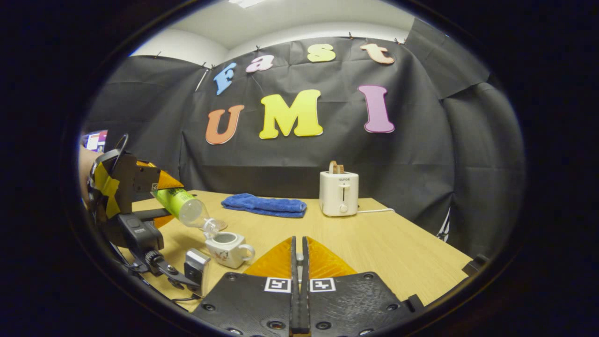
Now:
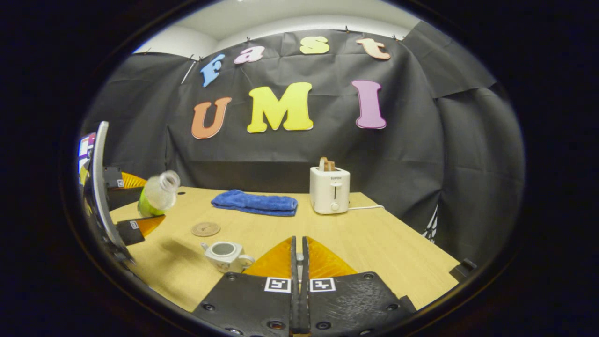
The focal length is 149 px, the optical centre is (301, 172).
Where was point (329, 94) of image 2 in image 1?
[337, 100]
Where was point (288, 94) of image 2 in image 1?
[298, 101]
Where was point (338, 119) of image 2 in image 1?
[347, 124]
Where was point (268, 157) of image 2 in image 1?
[279, 162]
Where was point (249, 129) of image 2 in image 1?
[261, 135]
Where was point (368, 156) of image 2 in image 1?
[377, 160]
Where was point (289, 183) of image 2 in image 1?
[300, 188]
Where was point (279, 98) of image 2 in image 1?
[289, 105]
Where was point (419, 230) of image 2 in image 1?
[432, 232]
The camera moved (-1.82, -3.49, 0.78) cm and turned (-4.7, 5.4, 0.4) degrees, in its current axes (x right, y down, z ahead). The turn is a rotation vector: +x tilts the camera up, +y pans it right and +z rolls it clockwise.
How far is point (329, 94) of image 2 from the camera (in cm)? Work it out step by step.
Match in image 1: (337, 100)
Lens distortion: too large to triangulate
Estimated depth ≈ 66.6 cm
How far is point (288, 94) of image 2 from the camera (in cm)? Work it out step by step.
Match in image 1: (298, 101)
Lens distortion: too large to triangulate
Estimated depth ≈ 70.3 cm
